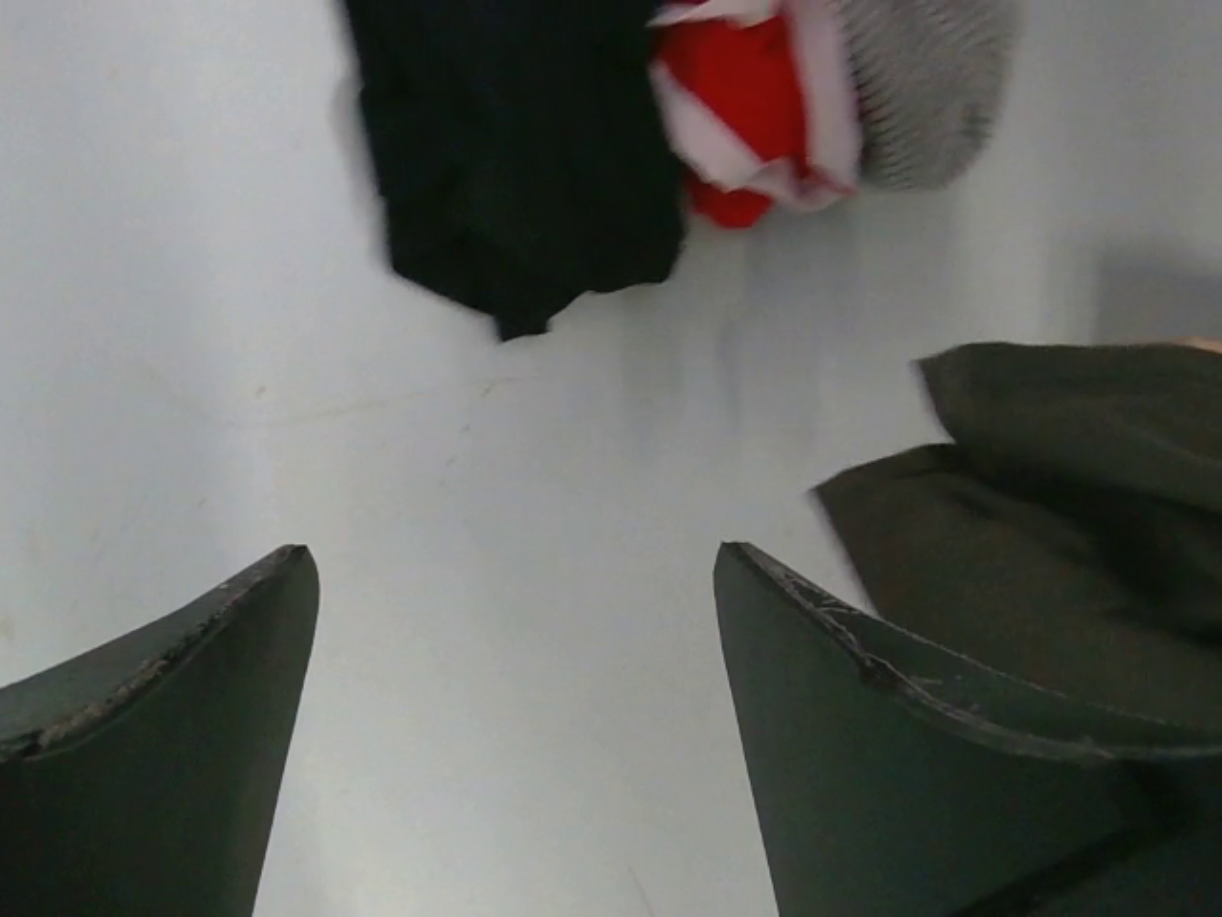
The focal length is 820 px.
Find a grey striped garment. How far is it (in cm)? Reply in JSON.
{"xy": [928, 46], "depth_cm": 36.2}
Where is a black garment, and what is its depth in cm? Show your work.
Location: (524, 161)
Opposite edges: (376, 177), (663, 134)
Size in the image = sqrt((663 - 376)^2 + (177 - 134)^2) = 290 px
Physical size: about 12.0 cm
Distance = focal length * physical size / size in the image = 820 * 12.0 / 290 = 33.9 cm
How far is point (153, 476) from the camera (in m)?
0.32
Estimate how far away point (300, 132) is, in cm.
33.1
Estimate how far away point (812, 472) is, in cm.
42.6
